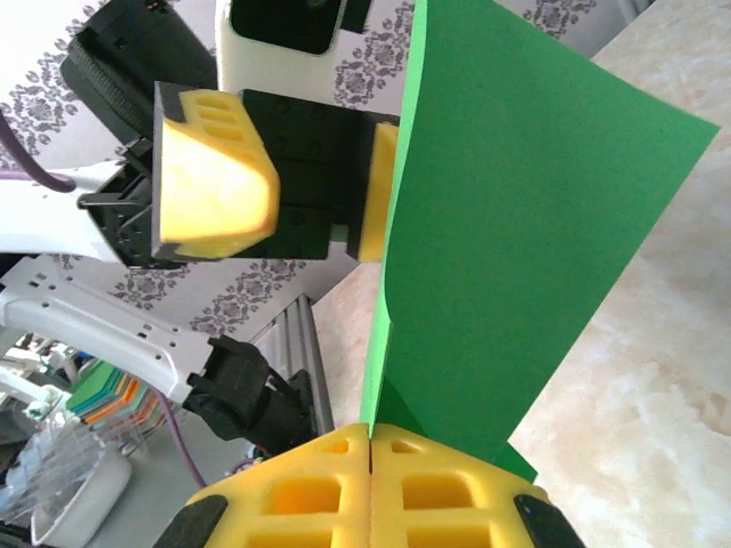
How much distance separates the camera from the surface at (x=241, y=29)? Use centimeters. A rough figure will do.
17 cm.
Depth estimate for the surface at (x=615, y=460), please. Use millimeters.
288 mm.
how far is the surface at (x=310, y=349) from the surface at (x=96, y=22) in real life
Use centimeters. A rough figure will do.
50 cm.
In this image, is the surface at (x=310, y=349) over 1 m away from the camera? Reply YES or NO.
NO.
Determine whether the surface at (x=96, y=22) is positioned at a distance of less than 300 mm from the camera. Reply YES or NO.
YES.
